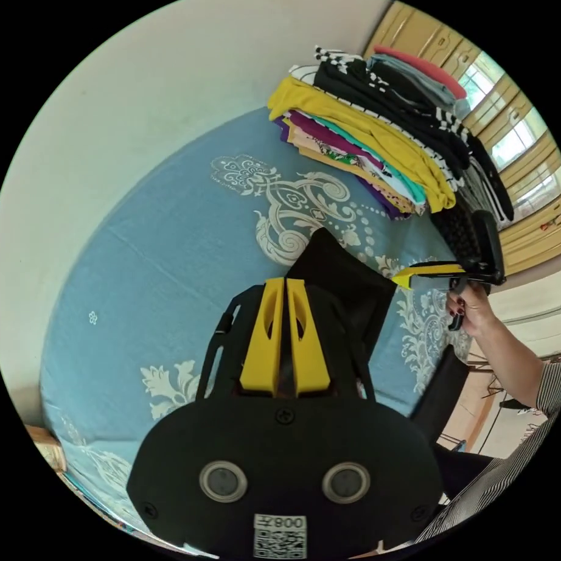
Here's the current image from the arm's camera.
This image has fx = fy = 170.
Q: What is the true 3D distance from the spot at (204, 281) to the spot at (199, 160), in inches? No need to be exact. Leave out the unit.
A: 14
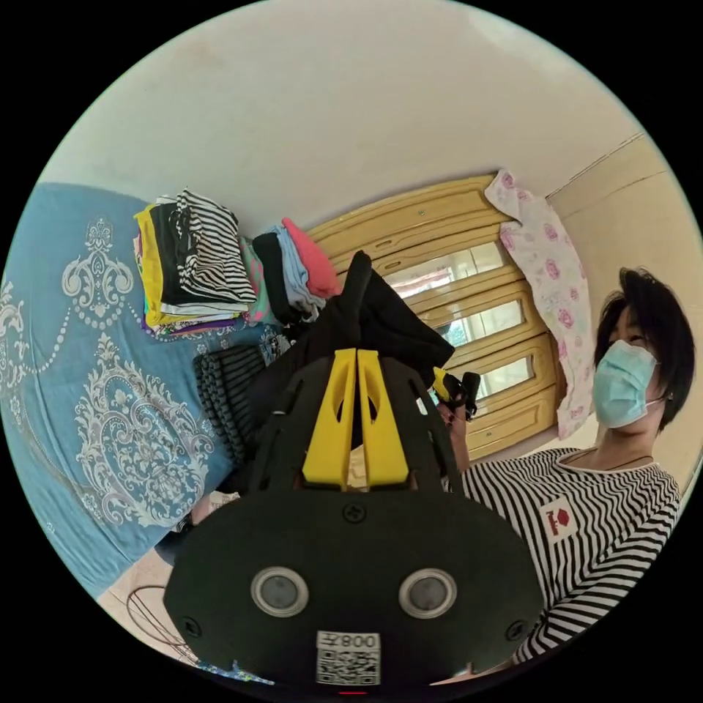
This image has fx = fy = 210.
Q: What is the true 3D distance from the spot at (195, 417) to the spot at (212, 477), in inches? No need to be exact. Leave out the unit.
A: 12
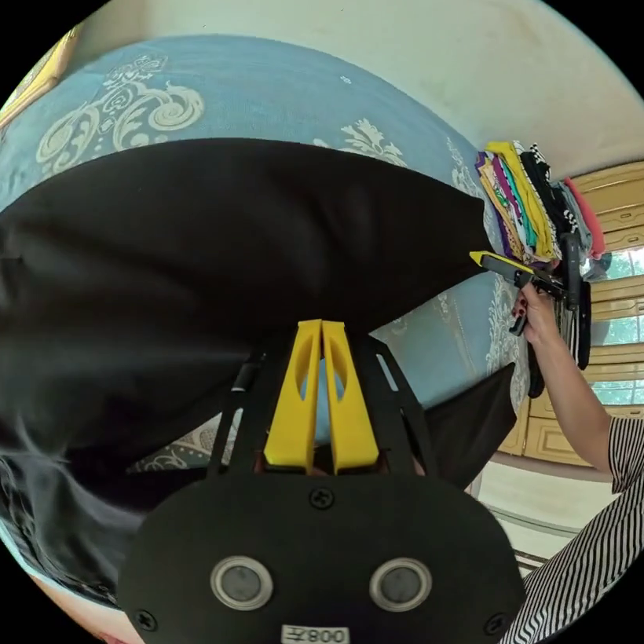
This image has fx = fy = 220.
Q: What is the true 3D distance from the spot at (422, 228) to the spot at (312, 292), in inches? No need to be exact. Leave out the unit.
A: 14
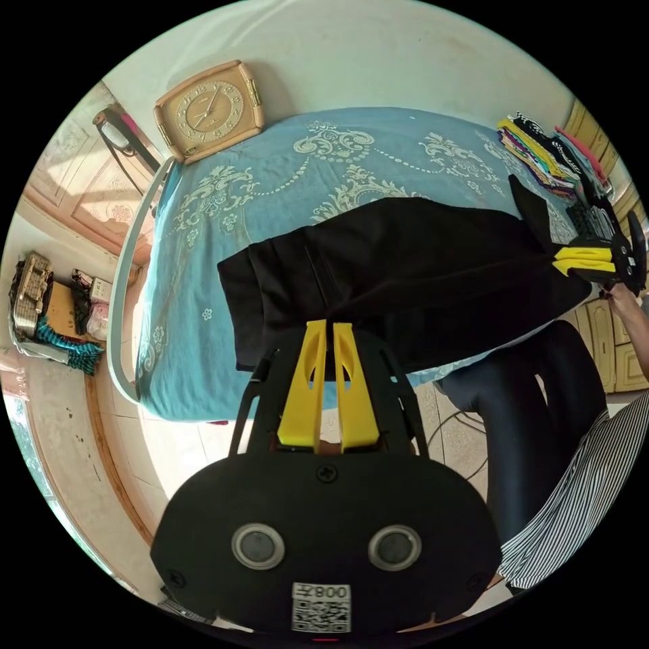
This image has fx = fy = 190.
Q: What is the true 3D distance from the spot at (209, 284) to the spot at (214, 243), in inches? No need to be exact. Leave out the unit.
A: 6
